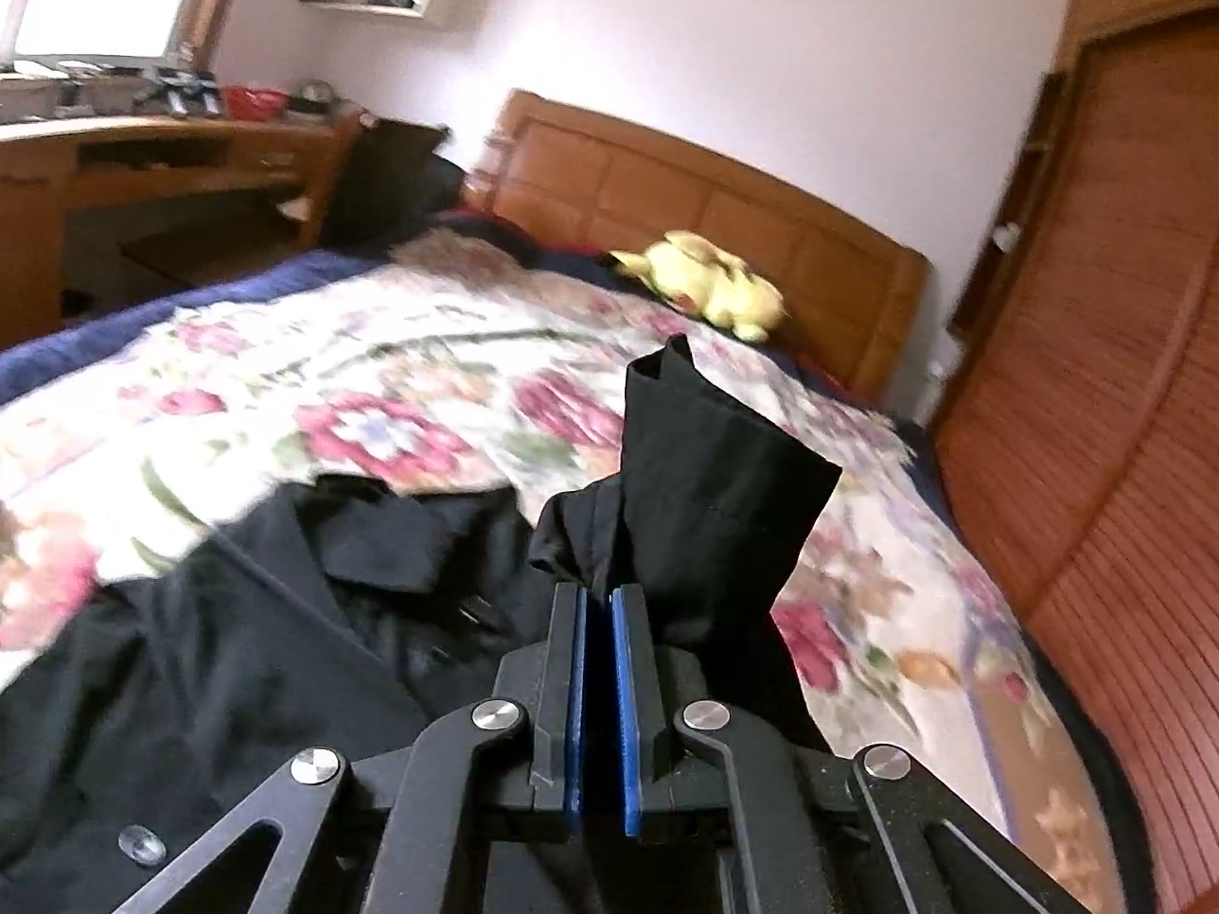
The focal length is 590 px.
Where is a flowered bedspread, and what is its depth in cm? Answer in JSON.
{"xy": [450, 365], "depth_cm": 81.3}
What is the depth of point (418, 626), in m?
0.382
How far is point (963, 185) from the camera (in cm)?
144.8
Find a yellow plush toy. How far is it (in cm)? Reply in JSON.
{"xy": [687, 271], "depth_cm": 144.2}
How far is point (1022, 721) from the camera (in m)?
0.455
